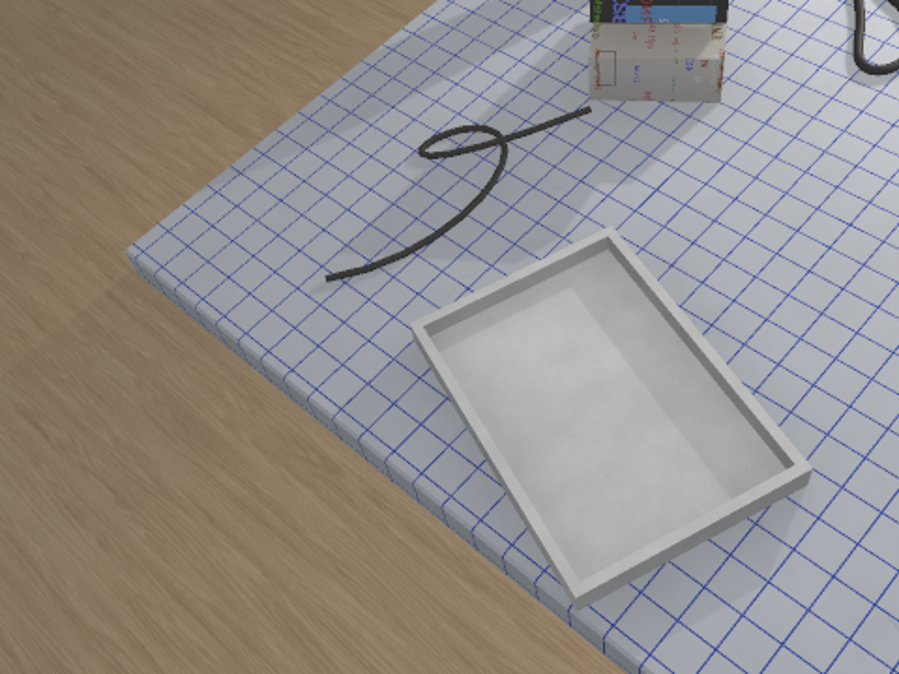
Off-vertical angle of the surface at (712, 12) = 36°
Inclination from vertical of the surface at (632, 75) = 0°
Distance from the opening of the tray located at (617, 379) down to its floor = 1.3 centimeters
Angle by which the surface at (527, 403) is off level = 0°
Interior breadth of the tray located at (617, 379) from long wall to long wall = 12.6 centimeters
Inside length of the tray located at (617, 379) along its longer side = 18.0 centimeters
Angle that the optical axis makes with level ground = 54°
